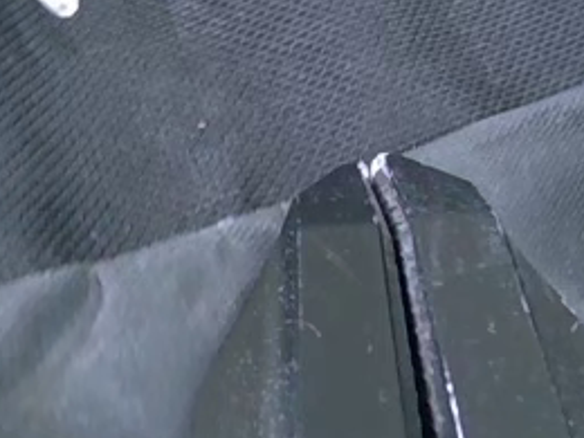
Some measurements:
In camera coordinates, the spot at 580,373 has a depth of 6.6 cm.
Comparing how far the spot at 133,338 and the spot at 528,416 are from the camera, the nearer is the spot at 528,416.
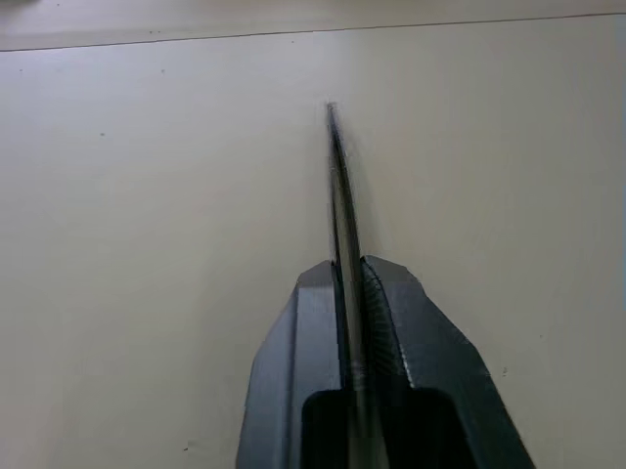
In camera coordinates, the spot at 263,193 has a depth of 13.3 cm.
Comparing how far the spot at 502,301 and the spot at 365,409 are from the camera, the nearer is the spot at 365,409.
